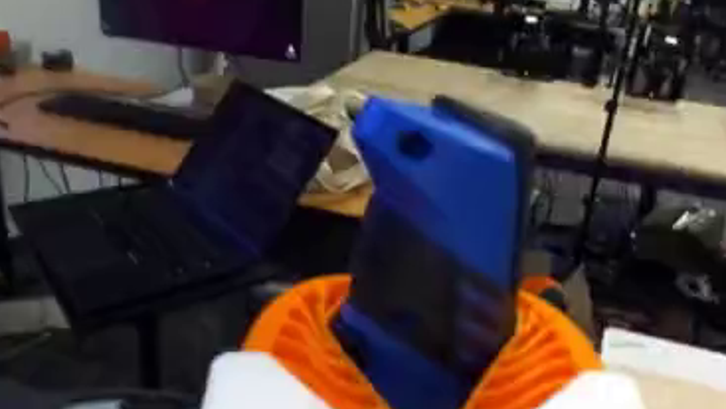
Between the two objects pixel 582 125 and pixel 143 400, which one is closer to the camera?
pixel 143 400

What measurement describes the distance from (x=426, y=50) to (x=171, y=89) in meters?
2.458

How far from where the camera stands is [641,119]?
2.354m

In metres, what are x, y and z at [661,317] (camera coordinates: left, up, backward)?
(-0.992, -0.375, -2.329)

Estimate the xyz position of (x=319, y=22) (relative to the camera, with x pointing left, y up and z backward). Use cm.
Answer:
(16.2, 69.2, -281.2)

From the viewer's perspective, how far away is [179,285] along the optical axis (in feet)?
2.878

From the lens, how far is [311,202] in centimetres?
136.3

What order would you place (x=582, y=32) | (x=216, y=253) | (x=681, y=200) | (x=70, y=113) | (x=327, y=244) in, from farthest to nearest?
1. (x=582, y=32)
2. (x=681, y=200)
3. (x=70, y=113)
4. (x=327, y=244)
5. (x=216, y=253)

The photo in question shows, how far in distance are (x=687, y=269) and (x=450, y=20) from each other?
2.362m

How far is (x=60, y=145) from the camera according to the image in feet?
5.166

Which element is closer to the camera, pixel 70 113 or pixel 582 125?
pixel 70 113

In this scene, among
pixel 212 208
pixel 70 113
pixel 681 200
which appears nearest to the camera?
pixel 212 208

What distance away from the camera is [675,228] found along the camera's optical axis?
2.549 metres

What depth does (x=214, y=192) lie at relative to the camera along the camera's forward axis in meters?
1.049

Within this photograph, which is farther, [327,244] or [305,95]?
[305,95]

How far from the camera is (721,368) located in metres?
1.130

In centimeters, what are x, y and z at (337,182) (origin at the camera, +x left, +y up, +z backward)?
(4.9, 4.1, -141.4)

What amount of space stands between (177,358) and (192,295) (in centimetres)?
122.9

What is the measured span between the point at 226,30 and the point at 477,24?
267.6 cm

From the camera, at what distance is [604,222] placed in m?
2.898

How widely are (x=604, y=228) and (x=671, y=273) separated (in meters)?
0.373

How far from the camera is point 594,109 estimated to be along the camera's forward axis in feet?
7.916

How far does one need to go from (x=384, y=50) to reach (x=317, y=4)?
1.620ft
